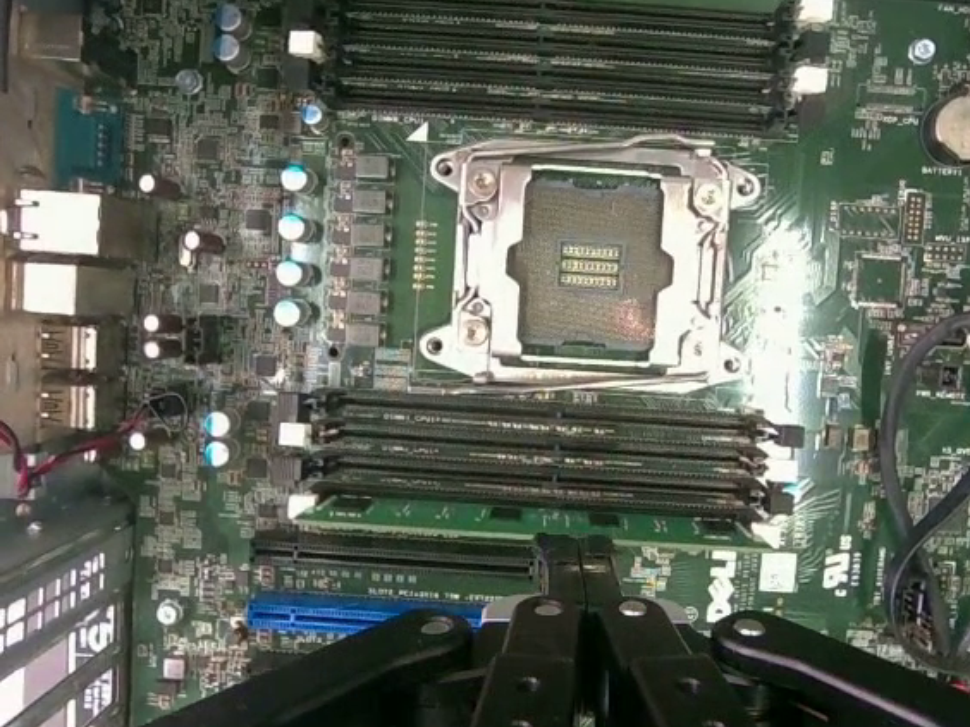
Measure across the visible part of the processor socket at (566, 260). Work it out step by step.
Actual span ≈ 8.2 cm
Endpoints: (456, 258), (723, 264)
Span in the image = √((723 - 456)² + (264 - 258)²) = 267 px
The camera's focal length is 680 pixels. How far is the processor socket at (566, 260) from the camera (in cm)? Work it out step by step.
Depth = focal length × actual span / span in the image = 680 × 8.2 / 267 = 20.9 cm
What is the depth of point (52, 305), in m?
0.187
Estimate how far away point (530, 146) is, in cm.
21.0
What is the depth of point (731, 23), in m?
0.207
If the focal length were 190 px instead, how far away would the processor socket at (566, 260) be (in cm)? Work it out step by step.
Depth = focal length × actual span / span in the image = 190 × 8.2 / 267 = 5.8 cm
